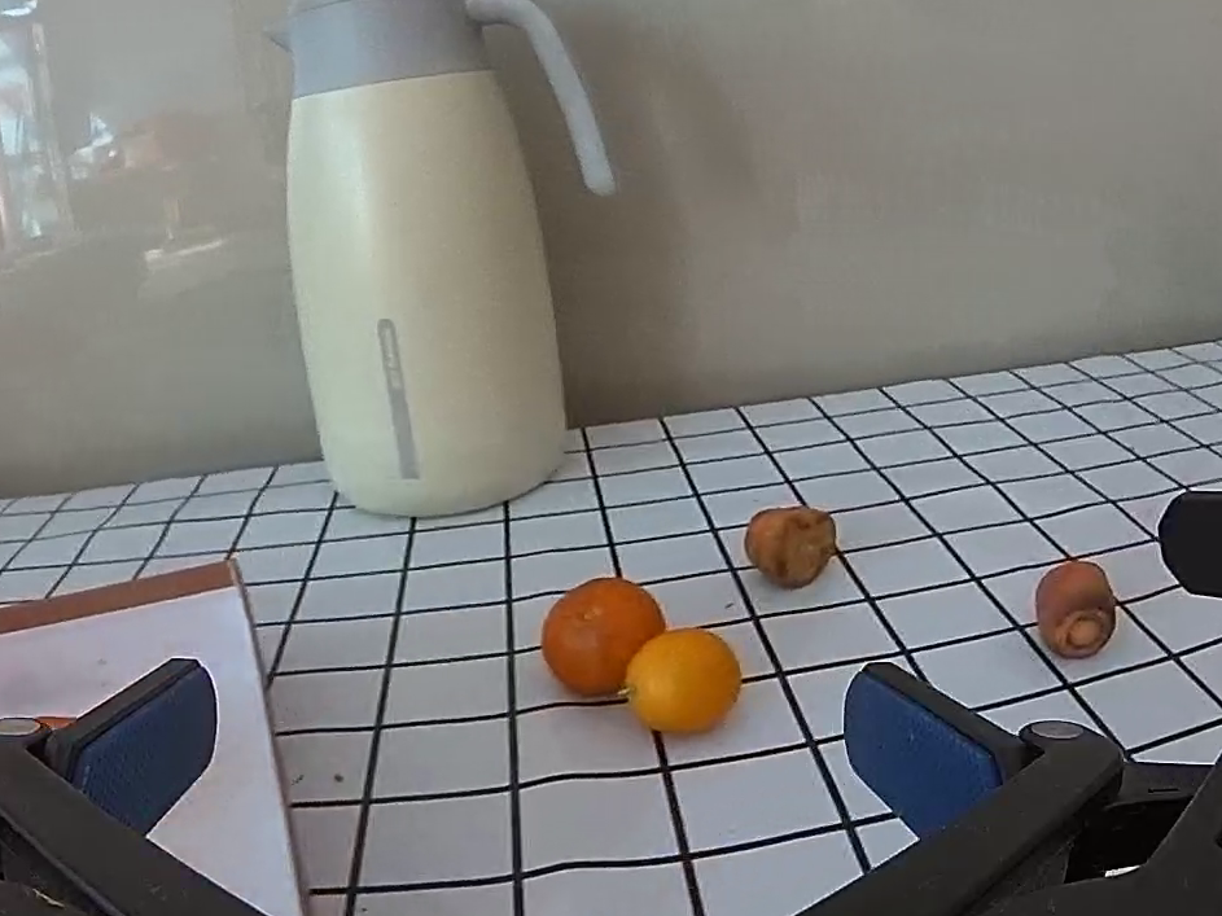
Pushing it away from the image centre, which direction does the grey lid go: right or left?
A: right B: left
B
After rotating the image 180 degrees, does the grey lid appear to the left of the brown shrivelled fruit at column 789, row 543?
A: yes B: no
B
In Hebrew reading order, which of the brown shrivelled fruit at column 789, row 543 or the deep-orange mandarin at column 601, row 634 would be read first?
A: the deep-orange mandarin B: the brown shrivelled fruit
B
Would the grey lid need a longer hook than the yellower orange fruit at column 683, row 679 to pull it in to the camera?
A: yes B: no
A
